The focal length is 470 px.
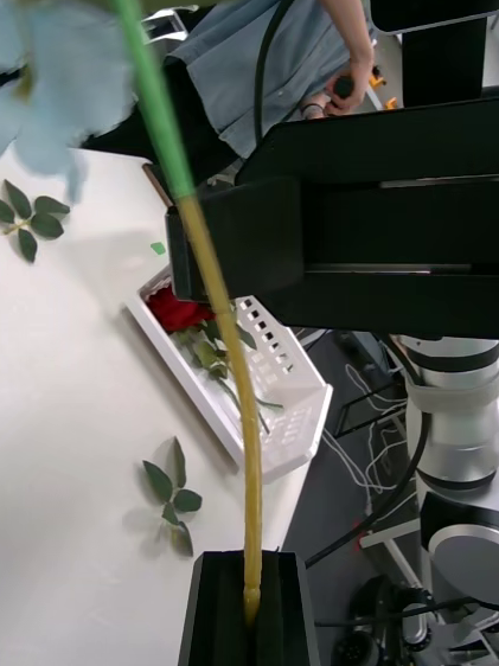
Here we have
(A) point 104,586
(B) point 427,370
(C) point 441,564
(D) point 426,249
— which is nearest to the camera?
(D) point 426,249

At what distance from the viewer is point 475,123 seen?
121 mm

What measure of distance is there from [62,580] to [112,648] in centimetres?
7.9

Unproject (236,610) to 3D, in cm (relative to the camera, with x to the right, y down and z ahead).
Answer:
(-0.2, 5.2, 8.7)

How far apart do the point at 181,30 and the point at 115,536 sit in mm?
2068

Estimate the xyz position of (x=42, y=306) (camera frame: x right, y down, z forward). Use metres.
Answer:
(-0.249, -0.032, 0.557)

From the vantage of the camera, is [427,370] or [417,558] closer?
[427,370]

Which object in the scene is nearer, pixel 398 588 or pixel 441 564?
pixel 441 564

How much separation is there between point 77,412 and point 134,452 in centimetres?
8.8

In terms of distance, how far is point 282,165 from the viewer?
0.469 ft

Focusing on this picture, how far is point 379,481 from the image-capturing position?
3316mm

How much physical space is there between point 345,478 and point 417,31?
3.053m

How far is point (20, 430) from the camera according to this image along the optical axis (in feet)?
1.489

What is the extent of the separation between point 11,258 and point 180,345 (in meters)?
0.277

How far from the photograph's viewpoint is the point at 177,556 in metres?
0.536

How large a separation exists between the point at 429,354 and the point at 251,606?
262 millimetres

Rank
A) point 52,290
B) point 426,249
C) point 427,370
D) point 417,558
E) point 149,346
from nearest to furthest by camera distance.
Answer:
1. point 426,249
2. point 427,370
3. point 52,290
4. point 149,346
5. point 417,558

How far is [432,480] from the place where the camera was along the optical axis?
368mm

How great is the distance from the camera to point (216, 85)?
127.6cm

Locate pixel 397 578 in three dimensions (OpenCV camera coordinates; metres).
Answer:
(0.875, 1.456, 2.717)

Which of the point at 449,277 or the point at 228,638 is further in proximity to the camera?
the point at 449,277

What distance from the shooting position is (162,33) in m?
1.864

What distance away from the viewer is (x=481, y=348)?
30.8cm
